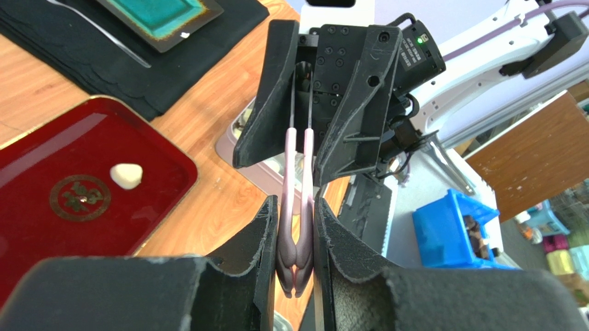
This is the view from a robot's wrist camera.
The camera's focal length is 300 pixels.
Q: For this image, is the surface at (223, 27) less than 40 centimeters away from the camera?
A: Nope.
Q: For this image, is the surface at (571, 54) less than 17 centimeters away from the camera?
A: Nope.
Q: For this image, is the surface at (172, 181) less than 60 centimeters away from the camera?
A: Yep.
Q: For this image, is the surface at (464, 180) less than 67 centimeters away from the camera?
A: Nope.
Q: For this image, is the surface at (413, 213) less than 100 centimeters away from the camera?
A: Yep.
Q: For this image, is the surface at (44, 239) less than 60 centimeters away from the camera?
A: Yep.
